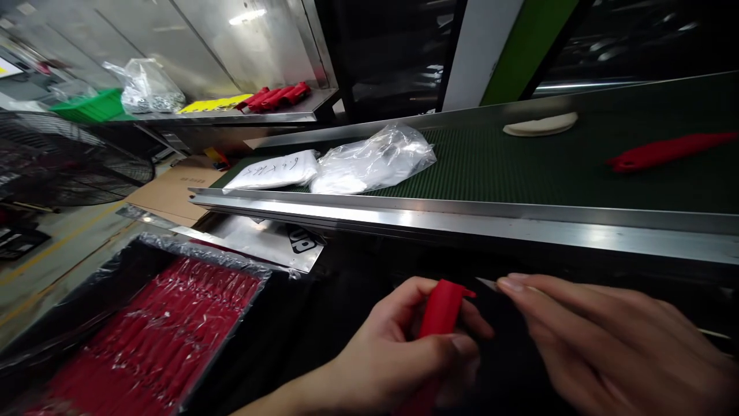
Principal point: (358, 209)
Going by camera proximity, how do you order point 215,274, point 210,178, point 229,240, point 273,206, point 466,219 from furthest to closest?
1. point 210,178
2. point 229,240
3. point 215,274
4. point 273,206
5. point 466,219

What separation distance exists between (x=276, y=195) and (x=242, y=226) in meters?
0.455

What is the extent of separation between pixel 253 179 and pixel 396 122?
37.3 centimetres

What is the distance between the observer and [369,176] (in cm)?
36.3

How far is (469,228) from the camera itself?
0.795 ft

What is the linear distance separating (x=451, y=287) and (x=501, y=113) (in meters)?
0.471

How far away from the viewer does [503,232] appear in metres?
0.226

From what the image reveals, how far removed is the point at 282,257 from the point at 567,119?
30.92 inches

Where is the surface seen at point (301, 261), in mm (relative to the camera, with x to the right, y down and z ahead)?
(-181, 217, 580)

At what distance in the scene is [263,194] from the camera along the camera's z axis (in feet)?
1.370

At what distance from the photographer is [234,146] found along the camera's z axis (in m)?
0.833

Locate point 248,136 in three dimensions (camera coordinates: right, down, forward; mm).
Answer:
(-449, -396, 750)

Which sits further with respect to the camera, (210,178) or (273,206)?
(210,178)

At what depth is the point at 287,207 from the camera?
0.419 metres

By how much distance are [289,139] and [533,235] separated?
717 mm

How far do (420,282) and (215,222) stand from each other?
2.824 ft

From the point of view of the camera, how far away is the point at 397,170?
37.4cm

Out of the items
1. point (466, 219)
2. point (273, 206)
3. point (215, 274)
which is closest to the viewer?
point (466, 219)

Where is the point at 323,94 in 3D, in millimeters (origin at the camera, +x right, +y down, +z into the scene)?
(-88, -376, 454)

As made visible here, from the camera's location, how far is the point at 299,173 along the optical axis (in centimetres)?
43.8

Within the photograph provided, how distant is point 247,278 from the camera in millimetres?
521

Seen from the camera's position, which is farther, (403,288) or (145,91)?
(145,91)
